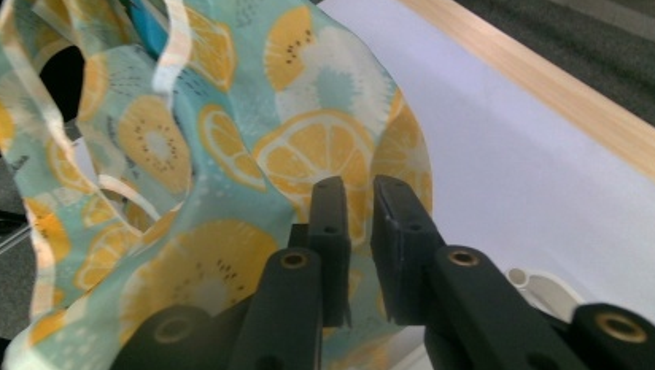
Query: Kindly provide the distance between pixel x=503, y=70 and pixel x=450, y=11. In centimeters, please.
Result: 12.9
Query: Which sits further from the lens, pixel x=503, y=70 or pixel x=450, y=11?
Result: pixel x=450, y=11
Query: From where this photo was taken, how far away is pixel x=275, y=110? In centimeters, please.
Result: 12.4
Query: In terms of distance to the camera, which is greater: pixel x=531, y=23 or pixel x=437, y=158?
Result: pixel x=531, y=23
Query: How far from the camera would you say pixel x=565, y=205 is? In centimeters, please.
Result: 31.7
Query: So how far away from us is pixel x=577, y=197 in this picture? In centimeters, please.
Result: 31.9
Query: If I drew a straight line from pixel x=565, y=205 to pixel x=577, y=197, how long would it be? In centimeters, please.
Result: 1.5
